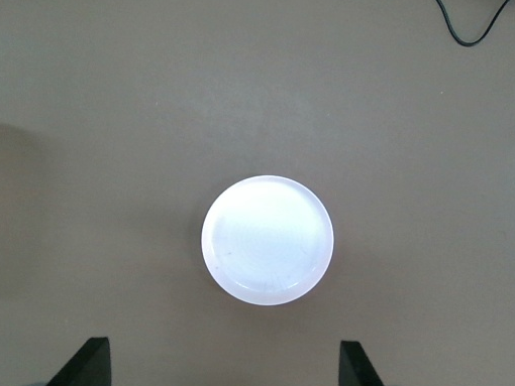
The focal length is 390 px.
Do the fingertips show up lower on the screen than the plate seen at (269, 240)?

Yes.

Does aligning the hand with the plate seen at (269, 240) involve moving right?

Yes

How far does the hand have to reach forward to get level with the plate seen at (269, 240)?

396 mm ahead.

